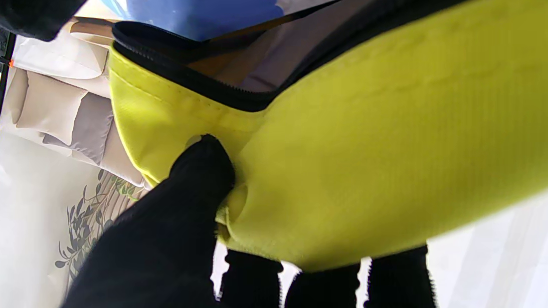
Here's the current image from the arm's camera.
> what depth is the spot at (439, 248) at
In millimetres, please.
452 mm
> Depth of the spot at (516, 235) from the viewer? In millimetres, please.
440 mm
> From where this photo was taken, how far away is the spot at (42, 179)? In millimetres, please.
762 mm
